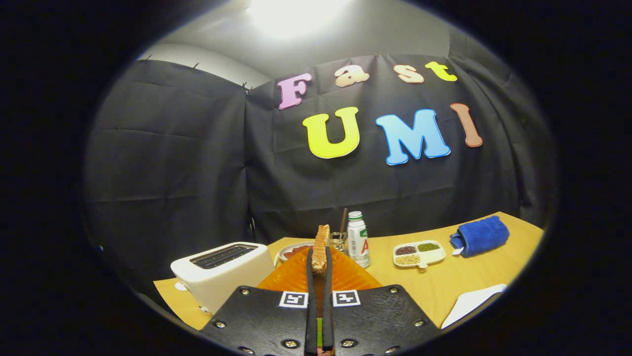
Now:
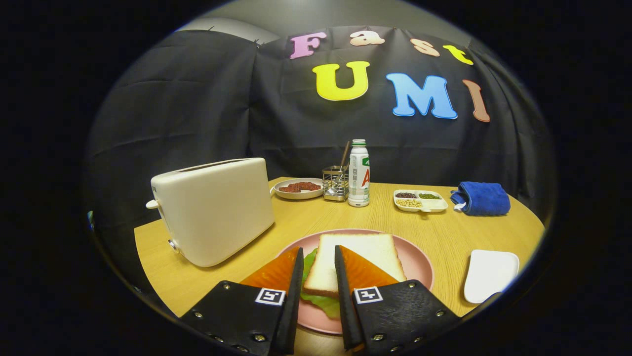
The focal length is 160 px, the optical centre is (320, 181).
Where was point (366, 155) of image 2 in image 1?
[363, 227]
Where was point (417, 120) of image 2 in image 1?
[411, 166]
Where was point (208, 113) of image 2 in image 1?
[205, 174]
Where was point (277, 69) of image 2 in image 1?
[268, 122]
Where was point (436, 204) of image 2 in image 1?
[434, 255]
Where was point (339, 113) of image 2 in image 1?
[334, 170]
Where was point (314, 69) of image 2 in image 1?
[304, 122]
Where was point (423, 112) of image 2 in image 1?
[417, 156]
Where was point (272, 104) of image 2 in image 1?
[267, 163]
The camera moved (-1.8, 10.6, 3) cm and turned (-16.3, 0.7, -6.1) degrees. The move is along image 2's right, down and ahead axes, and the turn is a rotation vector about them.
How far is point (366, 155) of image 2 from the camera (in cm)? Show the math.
In image 1: (363, 227)
Lens distortion: too large to triangulate
Depth ≈ 39.5 cm
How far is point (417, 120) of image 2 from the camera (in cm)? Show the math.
In image 1: (411, 166)
Lens distortion: too large to triangulate
Depth ≈ 56.6 cm
